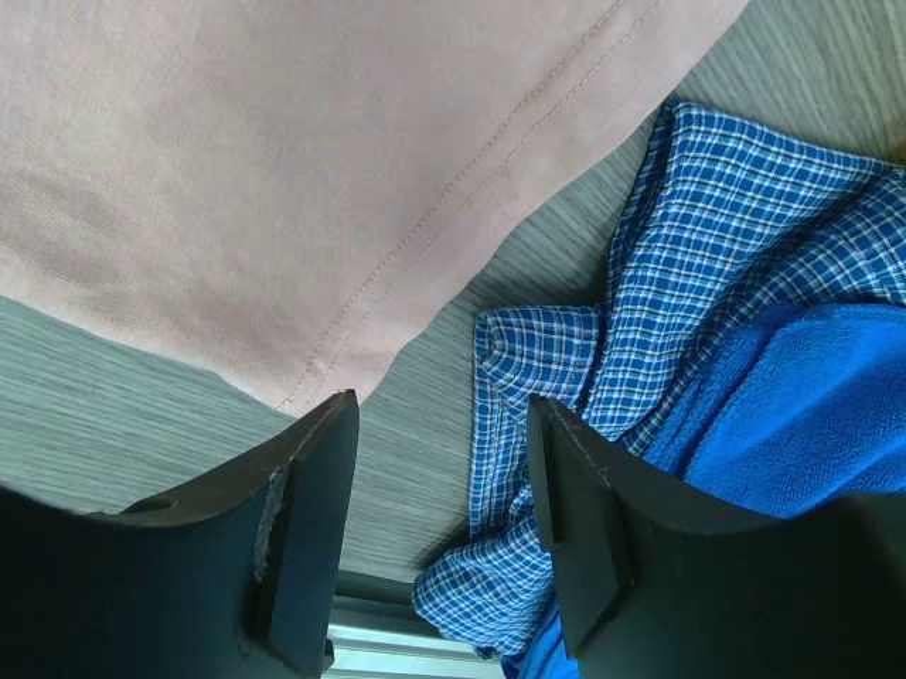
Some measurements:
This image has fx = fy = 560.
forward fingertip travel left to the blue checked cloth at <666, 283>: 2 in
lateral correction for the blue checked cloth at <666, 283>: right
